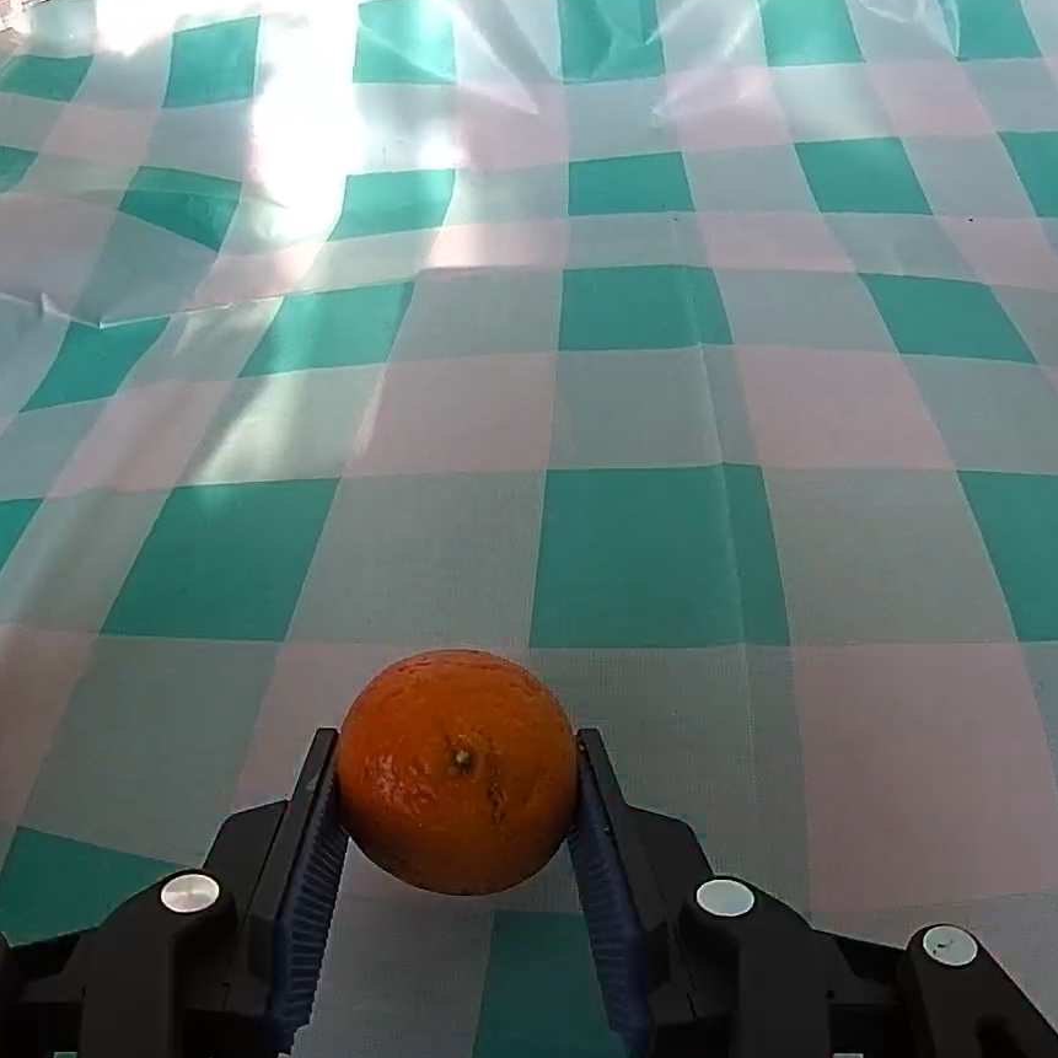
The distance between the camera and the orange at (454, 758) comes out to 10.3 cm.
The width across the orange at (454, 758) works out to 3.5 cm.
